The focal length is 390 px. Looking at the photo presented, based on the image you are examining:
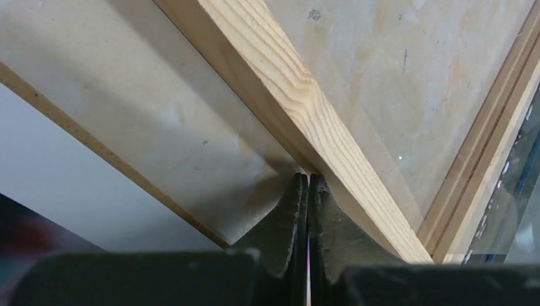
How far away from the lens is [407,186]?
0.724ft

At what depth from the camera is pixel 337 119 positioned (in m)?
0.13

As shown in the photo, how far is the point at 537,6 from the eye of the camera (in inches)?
11.68

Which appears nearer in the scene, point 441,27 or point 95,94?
point 95,94

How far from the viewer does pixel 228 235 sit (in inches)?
5.36

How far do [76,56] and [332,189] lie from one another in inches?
3.77

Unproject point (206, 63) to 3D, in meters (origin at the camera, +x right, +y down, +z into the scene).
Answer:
(-0.018, -0.025, 0.112)

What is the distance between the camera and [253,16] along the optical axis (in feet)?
0.32

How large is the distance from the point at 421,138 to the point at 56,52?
0.612ft

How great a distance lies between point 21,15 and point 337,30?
102 mm

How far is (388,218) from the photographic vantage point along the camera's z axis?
0.17 m

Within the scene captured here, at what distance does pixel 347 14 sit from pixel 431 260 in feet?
0.51

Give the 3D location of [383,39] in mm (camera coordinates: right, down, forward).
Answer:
(51, -51, 168)

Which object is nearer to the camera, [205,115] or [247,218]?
[205,115]

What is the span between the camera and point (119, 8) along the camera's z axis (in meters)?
0.09

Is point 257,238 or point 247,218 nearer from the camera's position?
point 257,238

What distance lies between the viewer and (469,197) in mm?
252

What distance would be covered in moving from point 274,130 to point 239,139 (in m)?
0.01

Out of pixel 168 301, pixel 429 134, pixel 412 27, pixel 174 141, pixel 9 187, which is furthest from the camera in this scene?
pixel 429 134

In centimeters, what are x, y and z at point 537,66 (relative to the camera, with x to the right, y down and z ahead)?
(21.3, -6.9, 28.7)

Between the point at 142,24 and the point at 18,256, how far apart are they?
5.9 centimetres

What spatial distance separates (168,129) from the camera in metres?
0.11

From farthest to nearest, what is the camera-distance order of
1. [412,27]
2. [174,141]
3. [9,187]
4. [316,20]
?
[412,27], [316,20], [174,141], [9,187]
